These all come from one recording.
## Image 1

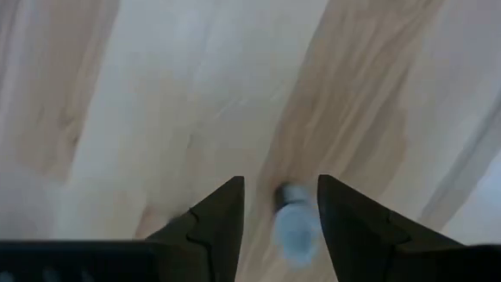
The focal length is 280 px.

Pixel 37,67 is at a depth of 5.4 in.
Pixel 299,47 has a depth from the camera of 5.1 in.
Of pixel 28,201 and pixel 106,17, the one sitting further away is pixel 28,201.
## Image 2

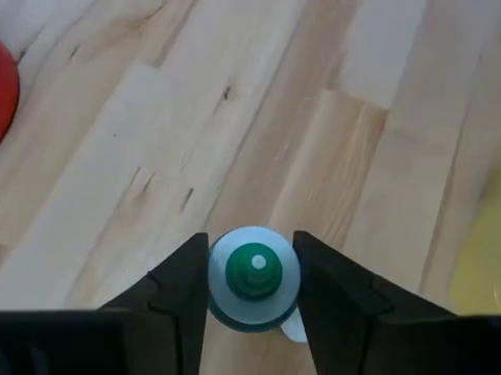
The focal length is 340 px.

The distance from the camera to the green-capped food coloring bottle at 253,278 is 3.6 in.
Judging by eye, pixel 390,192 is 8.1 in from the camera.
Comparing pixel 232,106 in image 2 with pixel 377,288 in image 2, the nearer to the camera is pixel 377,288 in image 2.
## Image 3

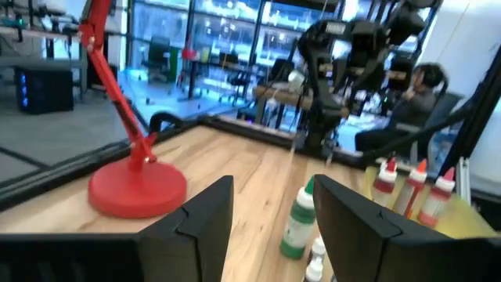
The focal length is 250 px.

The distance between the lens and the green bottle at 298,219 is 12.8 in.
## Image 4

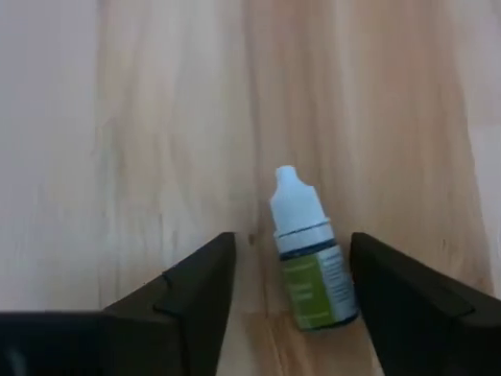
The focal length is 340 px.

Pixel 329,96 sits 4.2 in from the camera.
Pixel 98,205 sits 4.0 in from the camera.
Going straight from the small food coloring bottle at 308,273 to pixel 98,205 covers 2.6 in.
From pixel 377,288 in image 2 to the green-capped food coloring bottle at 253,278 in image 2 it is 1.3 in.
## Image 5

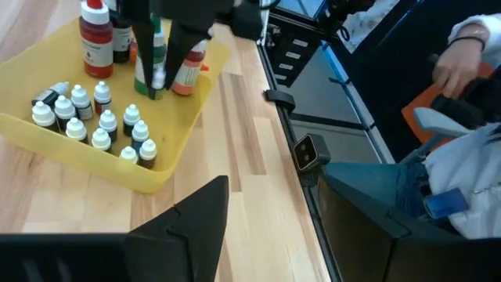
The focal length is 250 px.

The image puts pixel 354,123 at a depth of 84.5 in.
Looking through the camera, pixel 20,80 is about 10.4 in away.
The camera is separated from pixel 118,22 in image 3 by 170.9 in.
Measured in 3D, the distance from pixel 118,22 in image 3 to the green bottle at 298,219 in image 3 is 202.5 in.
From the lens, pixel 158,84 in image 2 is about 9.0 in away.
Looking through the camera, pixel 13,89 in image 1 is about 5.6 in away.
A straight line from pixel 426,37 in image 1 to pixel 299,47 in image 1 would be 2.3 in long.
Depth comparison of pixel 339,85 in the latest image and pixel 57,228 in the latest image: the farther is pixel 339,85 in the latest image.
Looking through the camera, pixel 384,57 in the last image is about 80.6 in away.
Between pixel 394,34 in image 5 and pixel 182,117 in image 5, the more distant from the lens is pixel 394,34 in image 5.
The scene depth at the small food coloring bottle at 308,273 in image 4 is 3.7 in.
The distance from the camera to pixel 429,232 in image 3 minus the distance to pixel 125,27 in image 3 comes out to -170.6 in.
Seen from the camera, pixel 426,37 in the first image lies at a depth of 4.9 in.
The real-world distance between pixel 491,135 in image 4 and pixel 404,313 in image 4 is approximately 2.8 in.
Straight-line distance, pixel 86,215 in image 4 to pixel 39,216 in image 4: 0.5 in.
